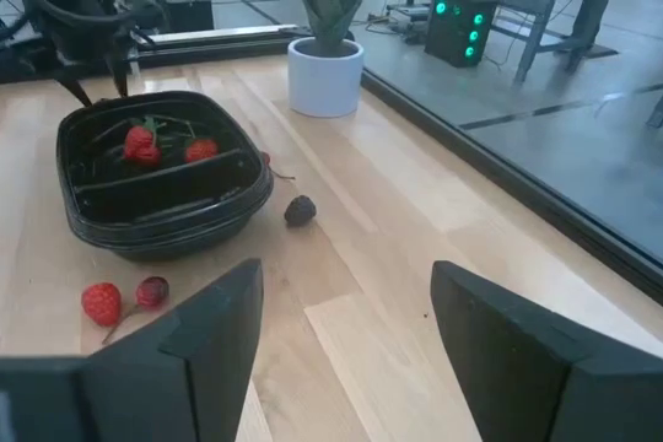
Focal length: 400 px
How wide is the strawberry at 101,300 from the gripper's point of view?
=> 0.9 inches
Along the viewing direction, how far away is the black two-compartment tray?
=> 10.5 inches
Which is nearer to us in this shot, the strawberry at 101,300 or the green plant?
=> The strawberry
